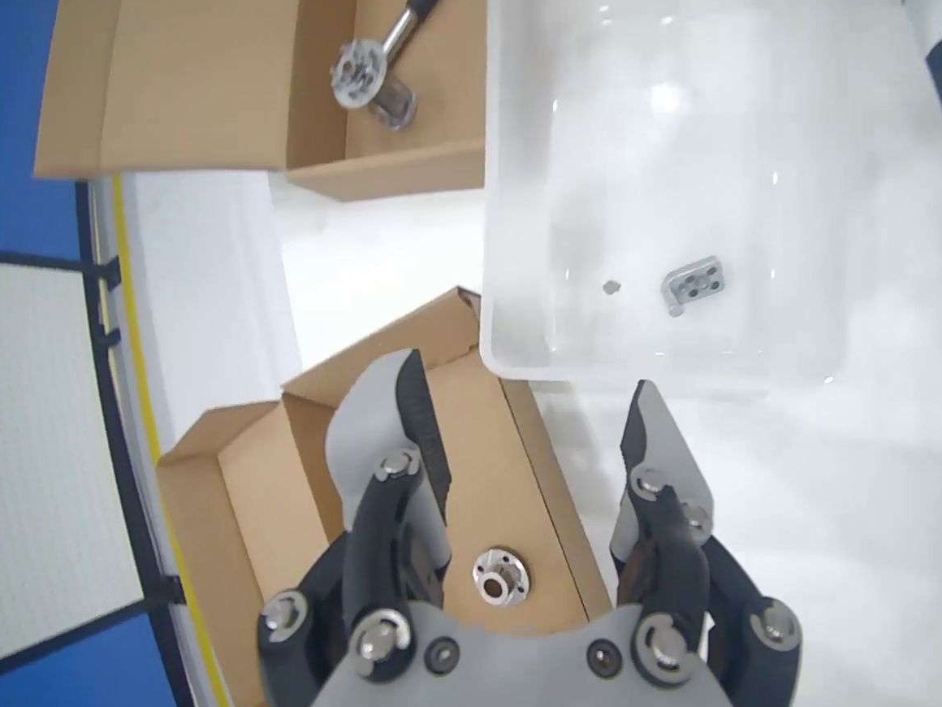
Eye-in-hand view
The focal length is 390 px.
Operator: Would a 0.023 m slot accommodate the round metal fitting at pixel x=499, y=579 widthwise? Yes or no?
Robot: no
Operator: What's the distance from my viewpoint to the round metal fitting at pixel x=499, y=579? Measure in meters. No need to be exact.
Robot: 0.33 m
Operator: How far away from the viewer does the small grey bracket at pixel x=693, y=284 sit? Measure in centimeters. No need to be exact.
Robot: 28 cm
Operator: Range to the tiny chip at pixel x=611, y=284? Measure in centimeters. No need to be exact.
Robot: 30 cm
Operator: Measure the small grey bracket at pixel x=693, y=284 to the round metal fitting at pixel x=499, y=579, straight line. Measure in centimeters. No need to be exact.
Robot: 28 cm
